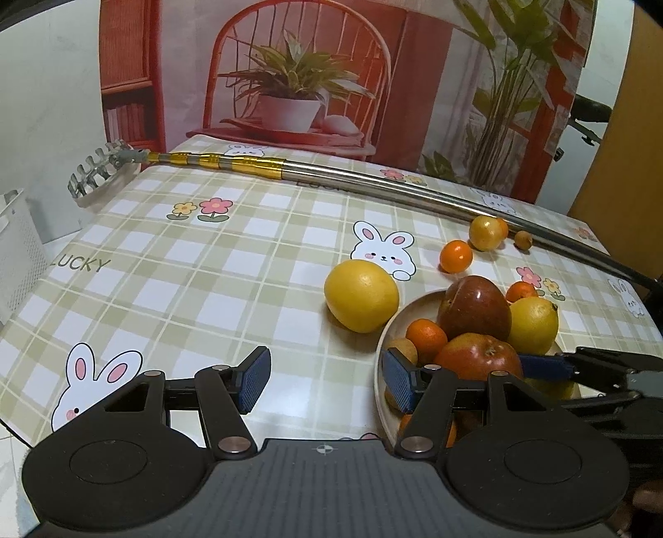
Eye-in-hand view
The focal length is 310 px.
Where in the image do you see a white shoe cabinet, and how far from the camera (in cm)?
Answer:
White shoe cabinet not found.
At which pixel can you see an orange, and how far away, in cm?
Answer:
column 426, row 338, 20.7 cm
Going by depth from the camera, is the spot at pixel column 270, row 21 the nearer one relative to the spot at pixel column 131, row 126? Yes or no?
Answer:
Yes.
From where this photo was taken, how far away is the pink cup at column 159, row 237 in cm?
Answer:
No pink cup visible.
